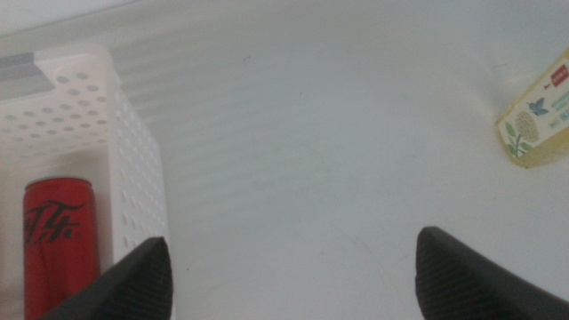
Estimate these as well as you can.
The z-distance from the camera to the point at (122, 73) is 48 cm.
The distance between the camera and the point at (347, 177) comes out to 40 cm.
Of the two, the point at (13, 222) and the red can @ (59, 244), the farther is the point at (13, 222).
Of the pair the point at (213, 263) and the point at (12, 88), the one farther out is the point at (213, 263).
